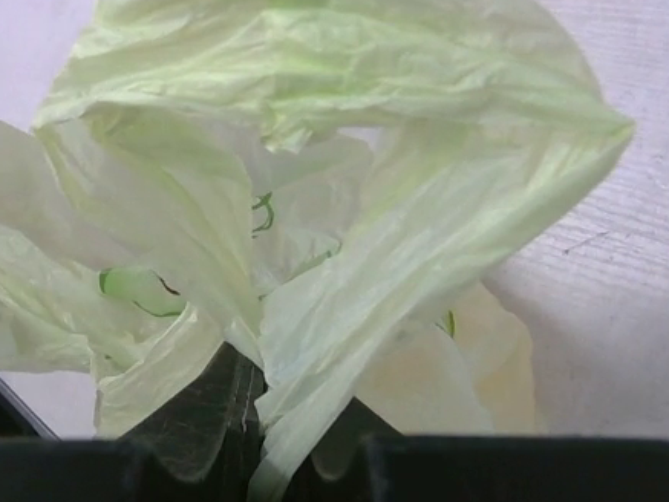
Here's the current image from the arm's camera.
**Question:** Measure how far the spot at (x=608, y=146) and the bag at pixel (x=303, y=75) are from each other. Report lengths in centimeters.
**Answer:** 5.1 centimeters.

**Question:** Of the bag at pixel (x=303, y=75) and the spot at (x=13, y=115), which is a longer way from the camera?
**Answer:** The spot at (x=13, y=115).

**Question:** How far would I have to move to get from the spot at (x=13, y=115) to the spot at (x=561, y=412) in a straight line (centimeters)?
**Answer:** 56.5 centimeters.

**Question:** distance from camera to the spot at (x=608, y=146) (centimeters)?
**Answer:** 10.4 centimeters.

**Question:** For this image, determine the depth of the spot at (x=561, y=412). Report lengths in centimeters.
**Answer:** 29.7 centimeters.

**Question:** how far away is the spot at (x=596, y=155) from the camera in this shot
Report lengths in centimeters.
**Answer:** 10.3 centimeters.

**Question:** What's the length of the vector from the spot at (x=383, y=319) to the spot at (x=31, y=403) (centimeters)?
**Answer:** 52.6 centimeters.

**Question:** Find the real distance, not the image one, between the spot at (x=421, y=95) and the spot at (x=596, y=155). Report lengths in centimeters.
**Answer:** 3.0 centimeters.

